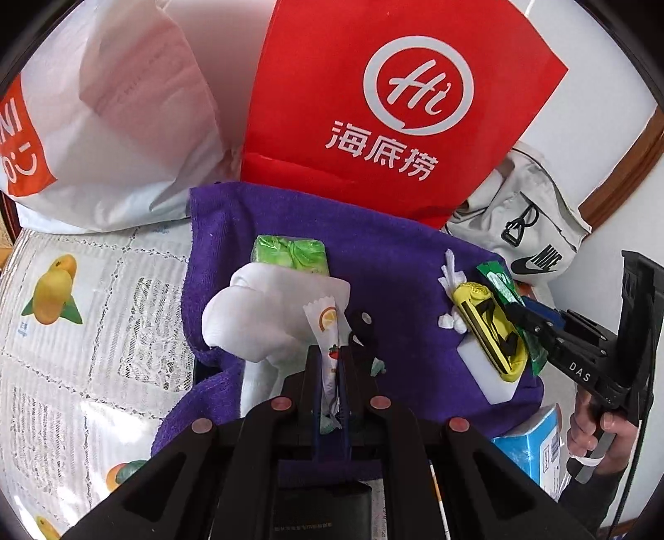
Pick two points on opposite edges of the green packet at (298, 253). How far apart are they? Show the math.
Real size ≈ 5.5 cm
Opposite edges: (254, 245), (326, 259)
Size in the image = √((326 − 254)² + (259 − 245)²) = 73 px
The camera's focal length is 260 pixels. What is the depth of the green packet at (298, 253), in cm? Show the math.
Depth = focal length × real size / size in the image = 260 × 5.5 / 73 = 19.6 cm
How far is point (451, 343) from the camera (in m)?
0.225
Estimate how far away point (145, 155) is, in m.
0.114
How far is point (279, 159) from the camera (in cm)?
19.3
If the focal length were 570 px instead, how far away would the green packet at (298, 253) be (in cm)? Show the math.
Depth = focal length × real size / size in the image = 570 × 5.5 / 73 = 42.9 cm
